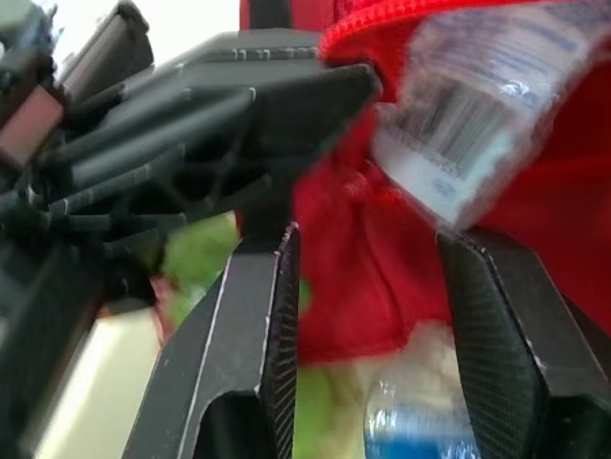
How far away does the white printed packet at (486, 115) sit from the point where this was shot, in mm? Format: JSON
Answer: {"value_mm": 84}
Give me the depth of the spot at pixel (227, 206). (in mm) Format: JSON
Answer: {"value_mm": 102}
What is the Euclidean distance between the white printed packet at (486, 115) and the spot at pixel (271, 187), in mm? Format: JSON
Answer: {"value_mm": 41}
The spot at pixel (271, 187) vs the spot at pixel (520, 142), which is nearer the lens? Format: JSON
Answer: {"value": "spot at pixel (520, 142)"}
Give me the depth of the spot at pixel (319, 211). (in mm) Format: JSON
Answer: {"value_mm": 126}
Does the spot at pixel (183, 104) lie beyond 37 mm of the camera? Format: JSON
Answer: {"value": true}
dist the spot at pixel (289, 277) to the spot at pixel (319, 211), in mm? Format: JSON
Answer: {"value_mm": 50}
